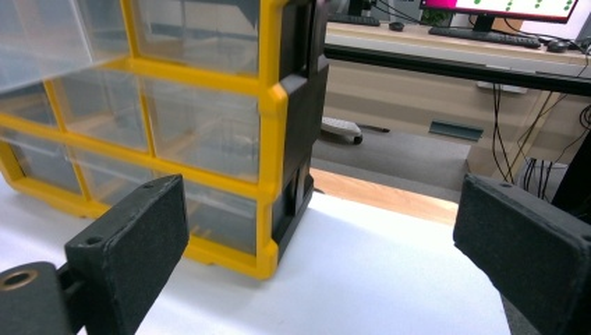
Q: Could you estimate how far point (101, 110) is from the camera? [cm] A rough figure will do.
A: approximately 30 cm
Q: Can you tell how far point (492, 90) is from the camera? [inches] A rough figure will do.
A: approximately 46 in
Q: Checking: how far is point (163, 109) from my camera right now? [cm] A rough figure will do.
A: approximately 27 cm
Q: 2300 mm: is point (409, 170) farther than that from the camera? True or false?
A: false
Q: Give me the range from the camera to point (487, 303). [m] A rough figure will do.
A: approximately 0.32 m
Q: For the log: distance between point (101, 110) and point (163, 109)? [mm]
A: approximately 83 mm
